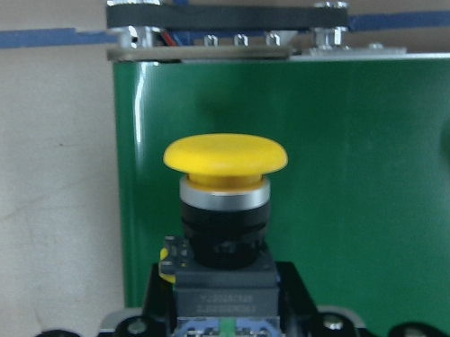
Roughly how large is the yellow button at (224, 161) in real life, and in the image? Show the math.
Actual size ≈ 4.2 cm
Opposite edges: (164, 161), (287, 161)
Apparent size = 287 − 164 = 123 px
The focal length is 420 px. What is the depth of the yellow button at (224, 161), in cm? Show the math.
Depth = focal length × actual size ÷ apparent size = 420 × 4.2 ÷ 123 = 14.3 cm
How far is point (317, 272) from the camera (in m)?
0.21
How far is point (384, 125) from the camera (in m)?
0.20
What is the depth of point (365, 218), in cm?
20.5
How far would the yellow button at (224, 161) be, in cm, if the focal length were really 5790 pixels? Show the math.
Depth = focal length × actual size ÷ apparent size = 5790 × 4.2 ÷ 123 = 197.7 cm
